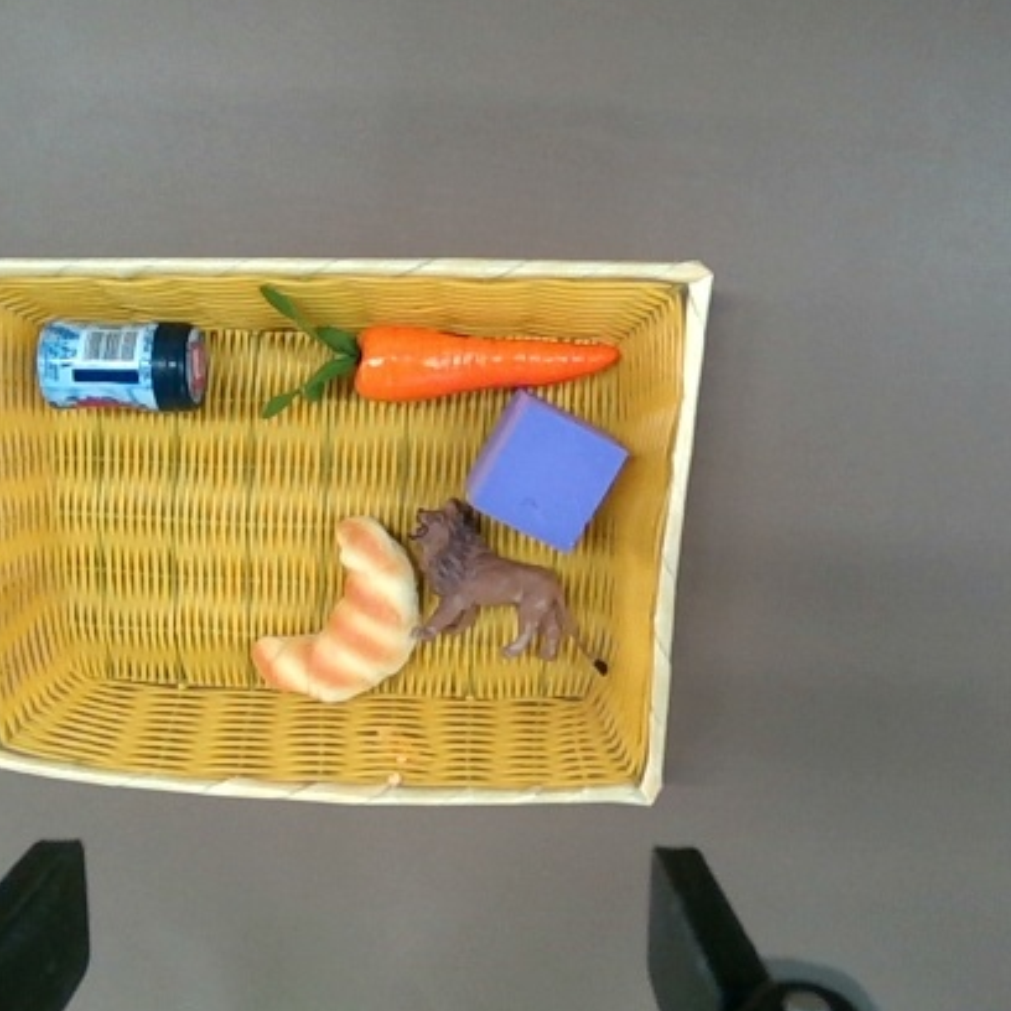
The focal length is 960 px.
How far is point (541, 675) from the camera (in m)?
0.573
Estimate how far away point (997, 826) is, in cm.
59.5
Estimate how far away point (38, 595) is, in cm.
56.2
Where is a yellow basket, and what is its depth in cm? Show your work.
Pixel: (135, 546)
Edge pixels: (320, 261), (320, 799)
Size in pixels = 799 - 261 = 538 px
Actual size ≈ 29.0 cm
Depth = focal length × actual size / size in pixels = 960 × 29.0 / 538 = 51.7 cm
